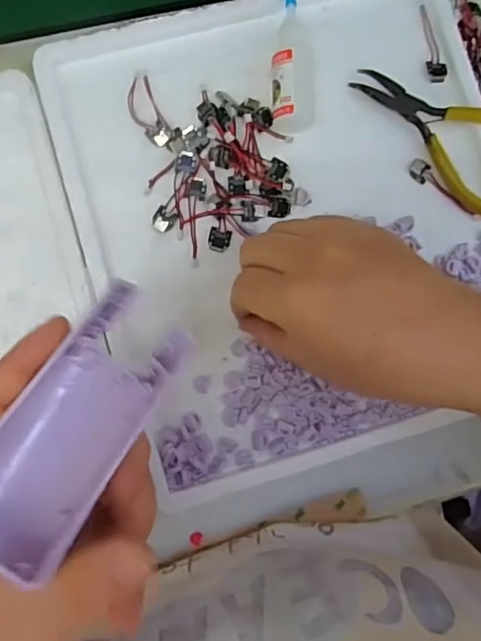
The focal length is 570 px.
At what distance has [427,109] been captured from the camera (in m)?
0.337

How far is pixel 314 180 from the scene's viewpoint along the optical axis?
1.106 feet

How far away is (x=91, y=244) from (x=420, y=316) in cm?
17.9

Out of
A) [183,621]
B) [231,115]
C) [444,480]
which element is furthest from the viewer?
[444,480]

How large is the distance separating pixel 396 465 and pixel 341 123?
21.1cm

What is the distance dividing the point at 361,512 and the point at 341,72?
0.869 feet

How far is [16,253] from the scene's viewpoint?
31.4 centimetres

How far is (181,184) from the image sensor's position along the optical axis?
12.72 inches

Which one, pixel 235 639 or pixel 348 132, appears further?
pixel 348 132

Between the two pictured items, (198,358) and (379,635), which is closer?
(379,635)

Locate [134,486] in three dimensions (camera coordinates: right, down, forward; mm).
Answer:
(-41, 63, 223)

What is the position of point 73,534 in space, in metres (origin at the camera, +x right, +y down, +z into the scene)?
(-0.056, 0.070, 0.193)

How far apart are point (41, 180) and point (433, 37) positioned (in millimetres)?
252

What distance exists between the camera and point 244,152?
0.322m

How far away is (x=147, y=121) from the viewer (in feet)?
1.059

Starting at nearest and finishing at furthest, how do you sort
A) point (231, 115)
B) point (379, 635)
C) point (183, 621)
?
point (379, 635) < point (183, 621) < point (231, 115)

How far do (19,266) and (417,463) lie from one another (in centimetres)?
26.4

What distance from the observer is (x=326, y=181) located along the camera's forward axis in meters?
0.338

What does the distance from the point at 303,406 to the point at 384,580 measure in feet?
0.325

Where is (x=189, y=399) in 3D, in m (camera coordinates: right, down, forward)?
(-0.029, 0.044, 0.329)

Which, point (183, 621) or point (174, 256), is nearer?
point (183, 621)

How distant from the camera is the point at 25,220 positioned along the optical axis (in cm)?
31.3

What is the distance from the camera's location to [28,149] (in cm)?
30.9
